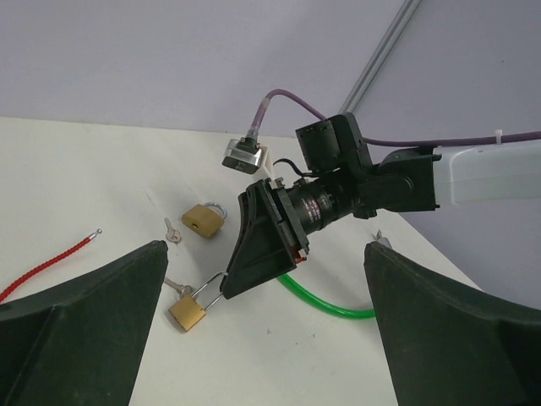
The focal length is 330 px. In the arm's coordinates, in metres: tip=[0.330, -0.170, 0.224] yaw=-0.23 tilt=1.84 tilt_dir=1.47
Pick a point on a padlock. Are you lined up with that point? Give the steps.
Padlock: pixel (205, 217)
Spot straight below the gripper: below the image
Offset right in the image ≈ -0.008 m
Offset up in the image ≈ 0.264 m
Image right, in the arm's axes = (cos(yaw), sin(yaw)) = (cos(-0.23), sin(-0.23)) = (0.974, -0.228)
Image up, in the arm's axes = (-sin(yaw), cos(yaw)) = (0.228, 0.974)
Move = offset right × image right + offset up × image up = -0.008 × (0.974, -0.228) + 0.264 × (0.228, 0.974) = (0.052, 0.259) m
Target = tip + move = (0.330, -0.170) + (0.052, 0.259) = (0.382, 0.089) m
Length of the move = √(0.052² + 0.259²) = 0.264 m
Lined up (within 0.02 m)? 0.264 ≥ 0.02, so no
